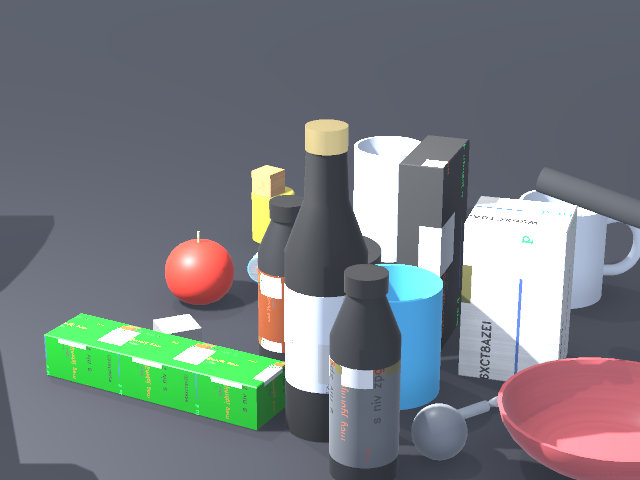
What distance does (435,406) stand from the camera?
0.998 m

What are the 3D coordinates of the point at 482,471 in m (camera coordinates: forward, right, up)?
(0.991, 0.114, -0.162)

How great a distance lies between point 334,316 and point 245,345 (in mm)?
207

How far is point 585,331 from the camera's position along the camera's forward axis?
1.213 metres

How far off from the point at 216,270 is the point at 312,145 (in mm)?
295

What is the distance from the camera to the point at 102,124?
1804 millimetres

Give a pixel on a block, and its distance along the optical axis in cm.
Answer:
[268, 181], 138.0 cm

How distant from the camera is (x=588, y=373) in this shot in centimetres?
106.7

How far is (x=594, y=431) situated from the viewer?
103.8 centimetres

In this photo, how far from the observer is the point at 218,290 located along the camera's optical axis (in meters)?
1.243

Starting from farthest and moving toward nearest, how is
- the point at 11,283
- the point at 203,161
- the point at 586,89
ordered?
the point at 586,89 > the point at 203,161 > the point at 11,283

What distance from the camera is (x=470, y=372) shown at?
1128 millimetres

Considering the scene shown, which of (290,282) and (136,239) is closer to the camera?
(290,282)

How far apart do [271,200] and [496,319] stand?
0.656 feet

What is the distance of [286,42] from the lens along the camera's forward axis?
88.29 inches

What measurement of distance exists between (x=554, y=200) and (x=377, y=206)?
167mm

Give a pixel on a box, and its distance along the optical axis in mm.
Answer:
(515, 286), 1092 mm

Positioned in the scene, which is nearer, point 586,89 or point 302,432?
point 302,432

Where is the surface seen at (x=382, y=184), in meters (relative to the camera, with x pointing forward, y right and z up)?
(1.335, 0.059, 0.052)
